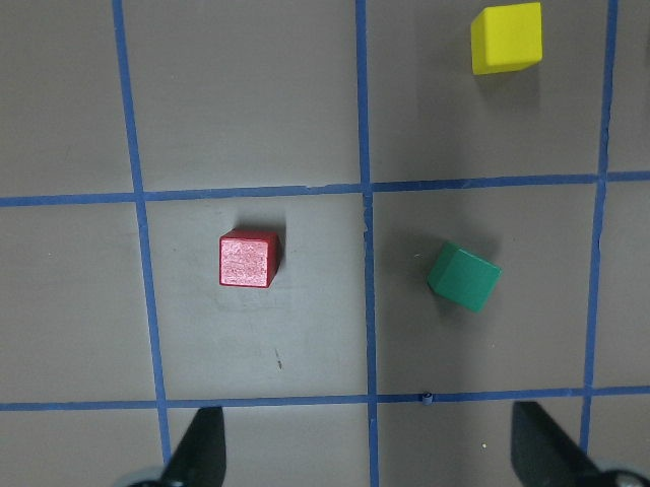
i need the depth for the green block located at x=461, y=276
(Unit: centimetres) Estimated at 47.4 centimetres.
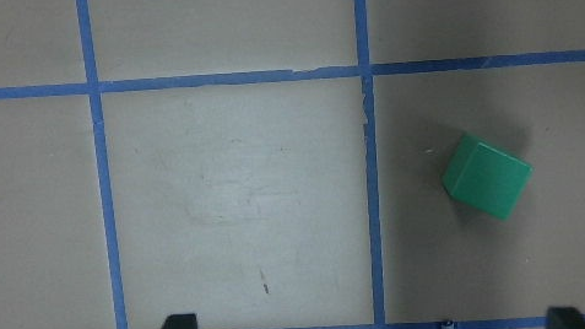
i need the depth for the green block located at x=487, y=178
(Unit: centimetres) Estimated at 47.0 centimetres.
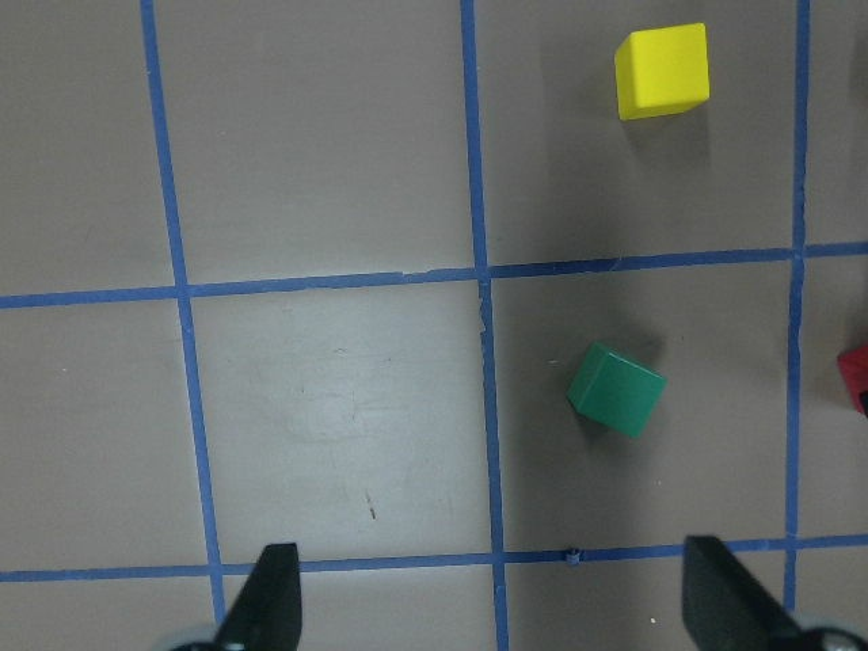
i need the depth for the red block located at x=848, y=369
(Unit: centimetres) Estimated at 49.7 centimetres.
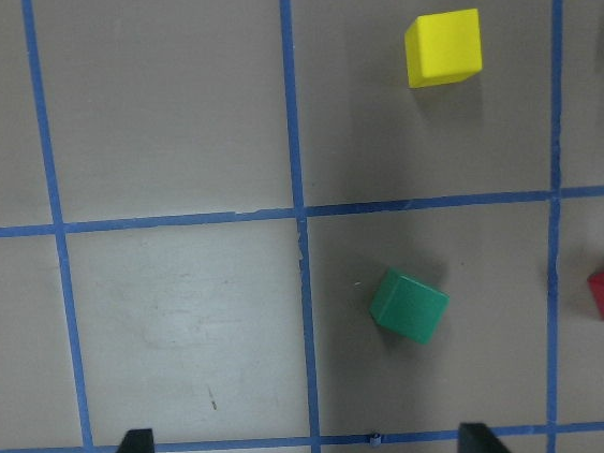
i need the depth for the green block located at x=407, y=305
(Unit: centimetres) Estimated at 46.1 centimetres.
